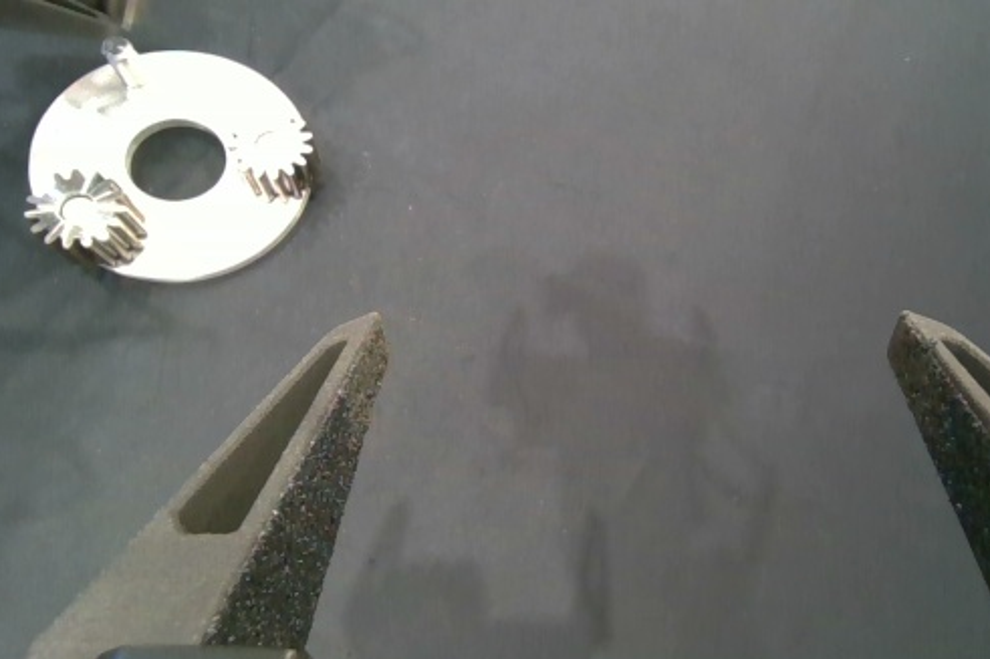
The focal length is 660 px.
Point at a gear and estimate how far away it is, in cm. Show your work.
Pixel: (87, 218)
Opposite edges: (45, 195), (141, 241)
Size in pixels = √((141 - 45)² + (241 - 195)²) = 106 px
Actual size ≈ 5.0 cm
Distance = focal length × actual size / size in pixels = 660 × 5.0 / 106 = 31.1 cm
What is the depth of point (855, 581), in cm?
37.1
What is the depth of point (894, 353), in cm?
12.8
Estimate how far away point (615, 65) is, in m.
0.43
